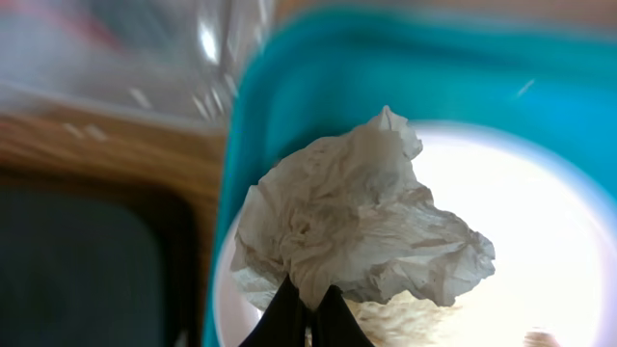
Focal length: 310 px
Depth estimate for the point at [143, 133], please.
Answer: approximately 6.7 in
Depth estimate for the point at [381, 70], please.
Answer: approximately 5.5 in
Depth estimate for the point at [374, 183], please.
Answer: approximately 3.3 in
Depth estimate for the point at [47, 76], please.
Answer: approximately 6.7 in
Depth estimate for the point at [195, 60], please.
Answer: approximately 6.0 in
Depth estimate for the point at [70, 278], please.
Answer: approximately 7.7 in
